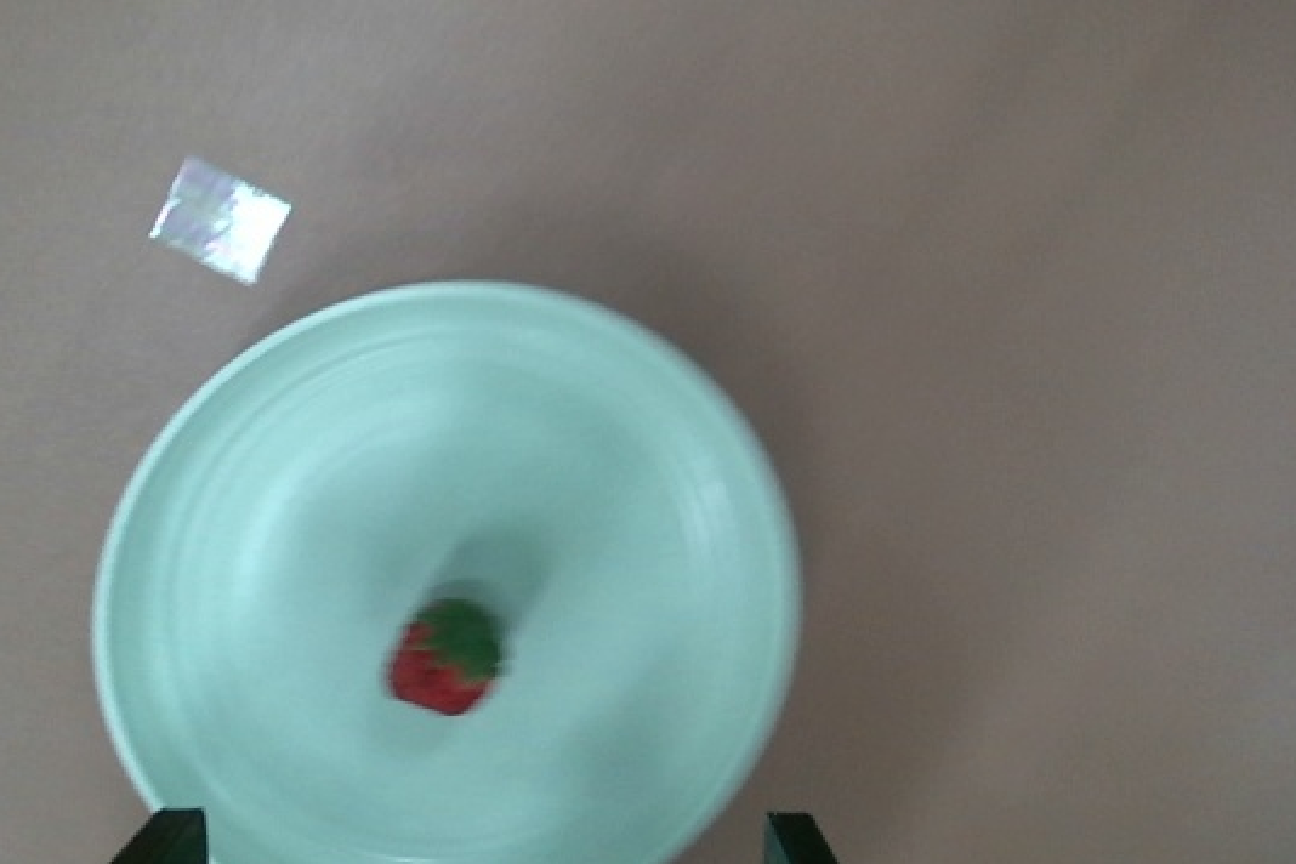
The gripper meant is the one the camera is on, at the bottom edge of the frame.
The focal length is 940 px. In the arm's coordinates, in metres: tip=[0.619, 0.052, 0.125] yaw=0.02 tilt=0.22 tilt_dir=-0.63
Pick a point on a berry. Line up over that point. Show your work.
Berry: at (450, 654)
Where the gripper would land: (445, 609)
Gap right in the picture ≈ 0.000 m
Gap up in the picture ≈ -0.008 m
Picture right, in the arm's axes = (cos(yaw), sin(yaw)) = (cos(0.02), sin(0.02)) = (1.000, 0.020)
Picture up, in the arm's axes = (-sin(yaw), cos(yaw)) = (-0.020, 1.000)
Move = gap right · picture right + gap up · picture up = 0.000 · (1.000, 0.020) + (-0.008) · (-0.020, 1.000) = (0.000, -0.008) m
Goal = tip + move = (0.619, 0.052) + (0.000, -0.008) = (0.619, 0.044) m
Length of the move = √(0.000² + (-0.008)²) = 0.008 m
Already lined up (within 0.02 m)? 0.008 < 0.02, so yes
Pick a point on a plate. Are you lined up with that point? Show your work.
Plate: at (251, 491)
Where the gripper would land: (445, 609)
Gap right in the picture ≈ -0.053 m
Gap up in the picture ≈ 0.036 m
Picture right, in the arm's axes = (cos(yaw), sin(yaw)) = (cos(0.02), sin(0.02)) = (1.000, 0.020)
Picture up, in the arm's axes = (-sin(yaw), cos(yaw)) = (-0.020, 1.000)
Move = gap right · picture right + gap up · picture up = -0.053 · (1.000, 0.020) + 0.036 · (-0.020, 1.000) = (-0.054, 0.035) m
Goal = tip + move = (0.619, 0.052) + (-0.054, 0.035) = (0.565, 0.087) m
Length of the move = √((-0.054)² + 0.035²) = 0.064 m
Lined up (within 0.02 m)? 0.064 ≥ 0.02, so no
